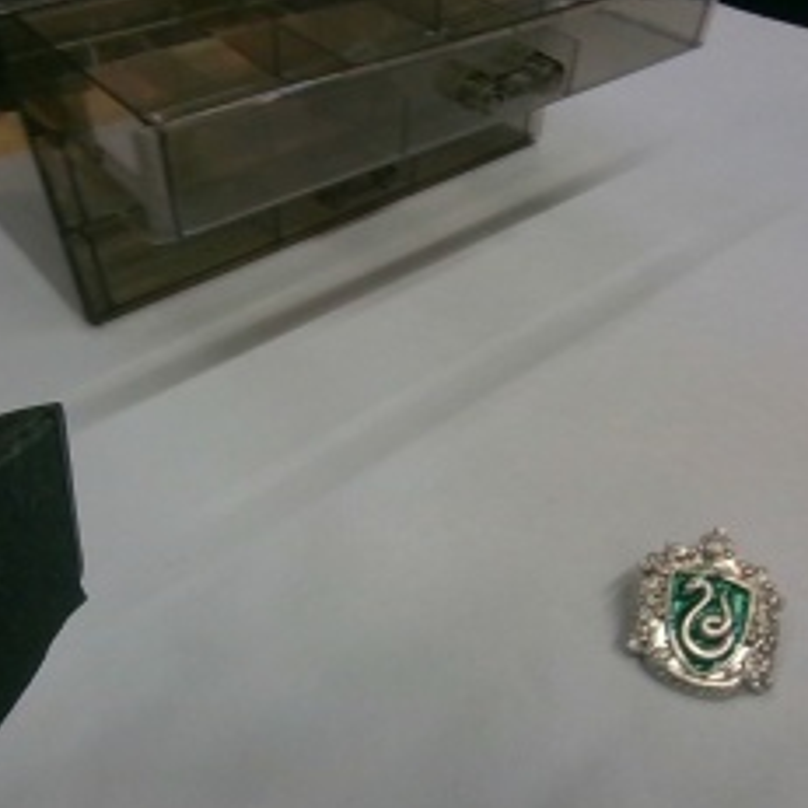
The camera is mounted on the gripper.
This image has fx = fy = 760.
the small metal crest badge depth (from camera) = 17.7 centimetres.
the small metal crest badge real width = 3.3 centimetres.
